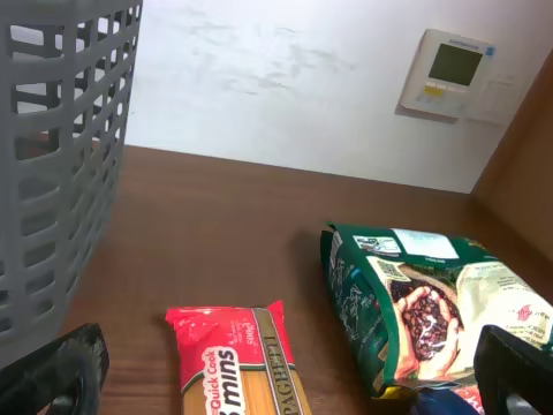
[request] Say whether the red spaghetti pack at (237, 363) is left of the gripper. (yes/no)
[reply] yes
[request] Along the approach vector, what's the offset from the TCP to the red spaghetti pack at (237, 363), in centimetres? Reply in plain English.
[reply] Looking down the gripper's axis, the fingertips are behind the red spaghetti pack at (237, 363) by 10.9 centimetres.
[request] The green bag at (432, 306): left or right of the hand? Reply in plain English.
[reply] With respect to the fingers, the green bag at (432, 306) is located on the right.
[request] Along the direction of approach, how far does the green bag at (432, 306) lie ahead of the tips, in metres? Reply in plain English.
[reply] The fingertips would come level with the green bag at (432, 306) after a forward move of 0.166 metres.
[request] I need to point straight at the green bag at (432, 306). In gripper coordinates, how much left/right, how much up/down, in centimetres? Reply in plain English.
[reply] In gripper coordinates, pointing the fingers straight at the green bag at (432, 306) calls for a shift of 11.1 centimetres right and 12.4 centimetres down.
